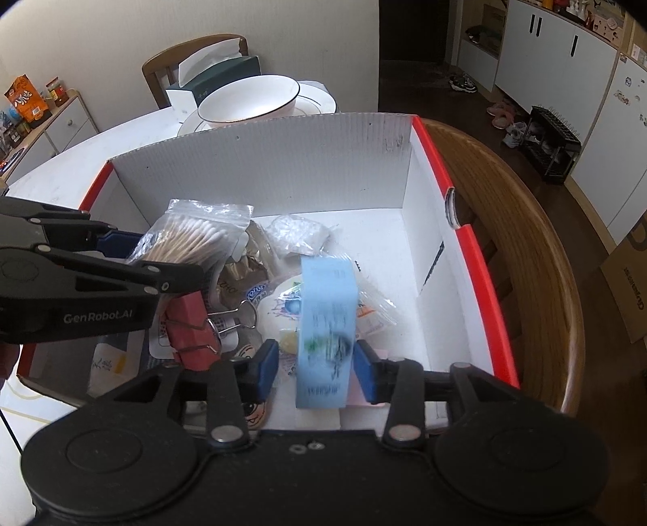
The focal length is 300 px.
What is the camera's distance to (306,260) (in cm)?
15.4

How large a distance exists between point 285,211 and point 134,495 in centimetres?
28.0

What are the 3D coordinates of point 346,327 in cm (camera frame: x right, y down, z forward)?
(1.3, 2.3, 13.9)

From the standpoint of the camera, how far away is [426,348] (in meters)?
0.217

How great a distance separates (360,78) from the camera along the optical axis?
3.485ft

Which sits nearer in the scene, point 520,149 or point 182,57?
point 182,57

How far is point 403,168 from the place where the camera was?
0.806 feet

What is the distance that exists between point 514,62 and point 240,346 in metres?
2.403

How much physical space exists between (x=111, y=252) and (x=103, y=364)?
75mm

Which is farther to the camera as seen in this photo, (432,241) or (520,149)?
(520,149)

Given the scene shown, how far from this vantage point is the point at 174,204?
0.210 metres

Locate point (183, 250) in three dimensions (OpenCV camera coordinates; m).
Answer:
(-0.088, -0.018, 0.184)

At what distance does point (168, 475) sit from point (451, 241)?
16.3cm

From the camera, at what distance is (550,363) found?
192 mm

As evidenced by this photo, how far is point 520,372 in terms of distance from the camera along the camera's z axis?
0.240 meters

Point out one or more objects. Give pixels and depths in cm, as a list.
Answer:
- box [465, 259]: 14.1 cm
- red binder clip [190, 329]: 18.0 cm

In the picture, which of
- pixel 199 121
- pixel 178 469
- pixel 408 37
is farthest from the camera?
pixel 408 37

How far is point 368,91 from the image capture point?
44.14 inches
